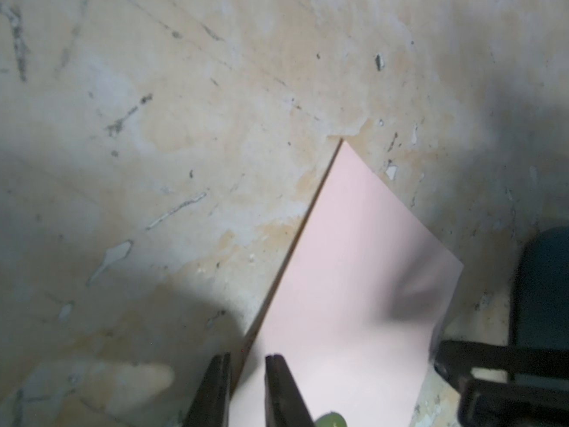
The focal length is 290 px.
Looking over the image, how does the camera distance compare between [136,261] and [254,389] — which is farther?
[254,389]

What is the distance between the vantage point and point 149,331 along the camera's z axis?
0.083 m

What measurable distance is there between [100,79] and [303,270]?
89mm

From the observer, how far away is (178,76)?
8.3 centimetres

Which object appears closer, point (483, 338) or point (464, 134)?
point (464, 134)

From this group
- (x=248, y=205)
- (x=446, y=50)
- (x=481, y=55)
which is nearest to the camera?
(x=248, y=205)

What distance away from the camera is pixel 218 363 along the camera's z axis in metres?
0.086

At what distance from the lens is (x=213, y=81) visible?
90 mm

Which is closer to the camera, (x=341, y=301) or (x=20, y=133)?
(x=20, y=133)

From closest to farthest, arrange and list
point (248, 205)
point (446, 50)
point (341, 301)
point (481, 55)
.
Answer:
point (248, 205) < point (341, 301) < point (446, 50) < point (481, 55)

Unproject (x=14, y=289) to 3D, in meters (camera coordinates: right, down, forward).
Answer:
(-0.066, 0.017, 0.064)

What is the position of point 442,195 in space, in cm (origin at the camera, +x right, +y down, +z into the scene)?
(8.4, -0.9, 16.8)

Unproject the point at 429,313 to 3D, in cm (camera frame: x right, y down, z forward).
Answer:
(7.5, 4.9, 16.4)

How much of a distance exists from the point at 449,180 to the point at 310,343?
116 millimetres

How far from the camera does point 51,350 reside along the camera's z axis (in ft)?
0.226

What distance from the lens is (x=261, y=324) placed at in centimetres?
10.4

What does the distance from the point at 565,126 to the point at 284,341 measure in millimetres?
299

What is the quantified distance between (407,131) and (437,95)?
3.2 centimetres

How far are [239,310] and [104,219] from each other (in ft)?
0.168

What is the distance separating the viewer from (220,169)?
9.3 cm

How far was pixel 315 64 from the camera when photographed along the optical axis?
11.3cm

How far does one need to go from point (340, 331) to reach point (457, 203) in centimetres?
10.3

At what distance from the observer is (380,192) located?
13.7 cm
